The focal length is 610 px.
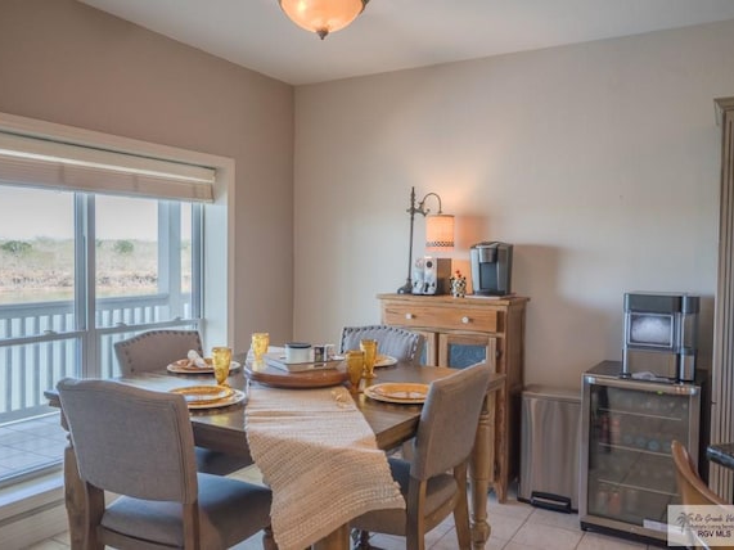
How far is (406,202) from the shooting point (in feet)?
13.6

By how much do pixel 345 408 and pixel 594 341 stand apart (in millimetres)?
2020

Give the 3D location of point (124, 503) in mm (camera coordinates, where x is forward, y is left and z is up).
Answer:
(2068, 831, -780)

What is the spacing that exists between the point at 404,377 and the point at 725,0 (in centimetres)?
237

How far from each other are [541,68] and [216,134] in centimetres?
205

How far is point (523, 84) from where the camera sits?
12.3 feet

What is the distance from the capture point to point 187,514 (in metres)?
1.85

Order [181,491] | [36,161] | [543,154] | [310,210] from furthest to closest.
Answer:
1. [310,210]
2. [543,154]
3. [36,161]
4. [181,491]

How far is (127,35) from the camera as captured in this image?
10.8 ft

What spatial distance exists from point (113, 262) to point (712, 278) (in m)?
3.29

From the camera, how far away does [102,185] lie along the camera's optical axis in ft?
10.7

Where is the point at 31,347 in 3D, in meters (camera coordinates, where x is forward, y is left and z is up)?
(3.17, 1.77, -0.38)

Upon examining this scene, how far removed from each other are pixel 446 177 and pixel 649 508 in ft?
7.24

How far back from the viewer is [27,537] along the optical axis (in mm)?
2866

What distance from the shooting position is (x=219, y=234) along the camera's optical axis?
158 inches

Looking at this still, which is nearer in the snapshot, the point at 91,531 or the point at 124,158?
the point at 91,531

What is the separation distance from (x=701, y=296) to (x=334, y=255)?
234 cm

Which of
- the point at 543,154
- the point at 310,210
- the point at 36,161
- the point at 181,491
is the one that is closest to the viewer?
the point at 181,491

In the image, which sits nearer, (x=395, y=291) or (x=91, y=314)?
(x=91, y=314)

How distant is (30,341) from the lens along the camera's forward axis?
304 centimetres

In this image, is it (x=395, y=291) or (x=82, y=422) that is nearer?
(x=82, y=422)

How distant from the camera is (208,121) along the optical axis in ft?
12.5

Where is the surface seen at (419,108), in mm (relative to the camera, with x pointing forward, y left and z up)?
(4088, -351, 1112)
